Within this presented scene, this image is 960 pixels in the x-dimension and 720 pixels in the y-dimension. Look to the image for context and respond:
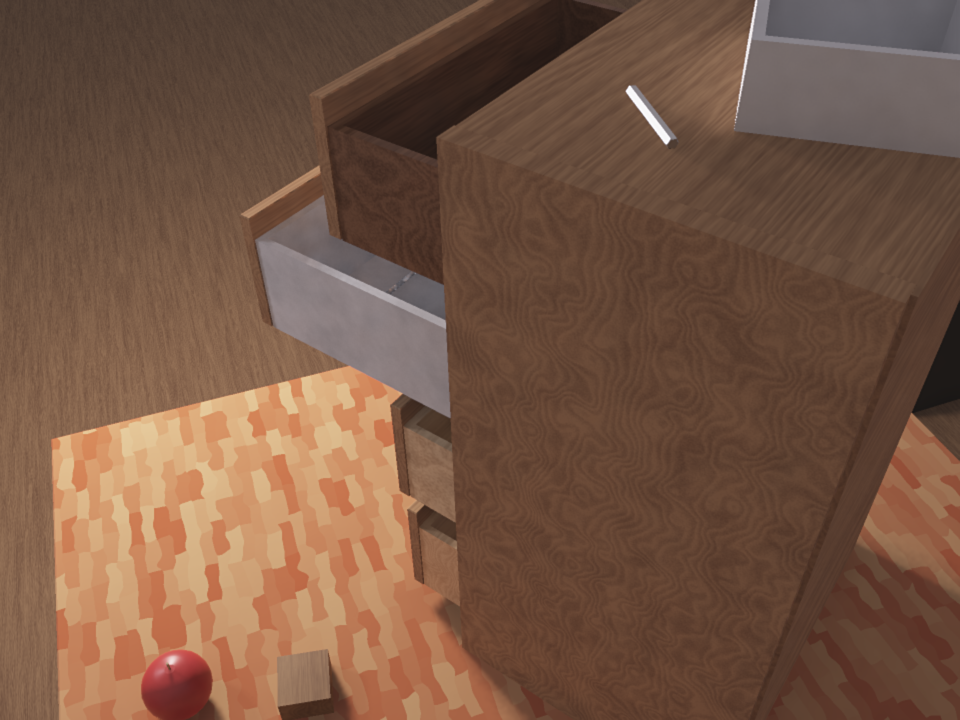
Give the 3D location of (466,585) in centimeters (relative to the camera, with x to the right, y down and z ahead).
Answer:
(-1.3, 21.4, 88.5)

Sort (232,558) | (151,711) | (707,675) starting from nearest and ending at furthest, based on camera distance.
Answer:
(707,675), (151,711), (232,558)

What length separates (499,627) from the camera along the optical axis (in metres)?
0.894

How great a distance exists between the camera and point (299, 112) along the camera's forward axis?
3.606m

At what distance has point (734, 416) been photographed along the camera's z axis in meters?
0.555

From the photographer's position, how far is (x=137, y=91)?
12.325 ft

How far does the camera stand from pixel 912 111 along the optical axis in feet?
1.760

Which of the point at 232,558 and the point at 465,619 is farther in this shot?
the point at 232,558

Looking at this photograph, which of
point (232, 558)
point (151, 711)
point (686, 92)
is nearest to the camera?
point (686, 92)

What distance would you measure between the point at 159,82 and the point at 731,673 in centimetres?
371.5

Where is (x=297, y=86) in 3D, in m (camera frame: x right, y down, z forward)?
(-0.739, -1.107, 3.770)

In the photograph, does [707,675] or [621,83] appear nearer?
[621,83]

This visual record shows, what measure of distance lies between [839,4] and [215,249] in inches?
100.44

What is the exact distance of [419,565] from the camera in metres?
0.983

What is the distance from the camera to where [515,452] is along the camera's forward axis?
2.337ft

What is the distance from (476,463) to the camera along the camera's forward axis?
754 mm

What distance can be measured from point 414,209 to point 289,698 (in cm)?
51.1

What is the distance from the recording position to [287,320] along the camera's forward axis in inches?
33.99

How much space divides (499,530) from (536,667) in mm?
186

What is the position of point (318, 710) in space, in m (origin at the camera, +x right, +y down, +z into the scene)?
(-0.158, 0.343, 0.911)

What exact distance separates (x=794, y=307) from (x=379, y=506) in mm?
714

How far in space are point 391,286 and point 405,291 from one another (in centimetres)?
1.7

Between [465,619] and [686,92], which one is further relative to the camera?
[465,619]
